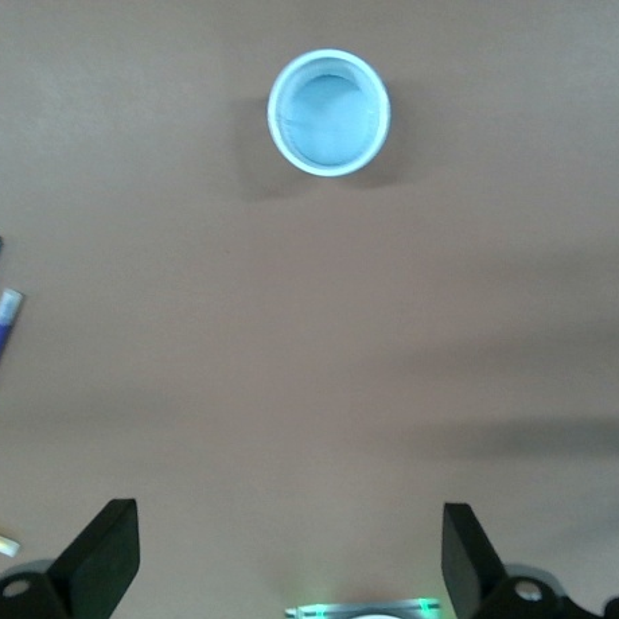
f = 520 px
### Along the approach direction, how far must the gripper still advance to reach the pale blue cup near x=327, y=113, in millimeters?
approx. 344 millimeters

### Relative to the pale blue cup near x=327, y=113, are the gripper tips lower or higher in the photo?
lower

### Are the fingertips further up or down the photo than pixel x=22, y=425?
down

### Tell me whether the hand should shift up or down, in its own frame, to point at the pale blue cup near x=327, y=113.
up

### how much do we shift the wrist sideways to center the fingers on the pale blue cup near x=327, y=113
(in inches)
0.5 inches right

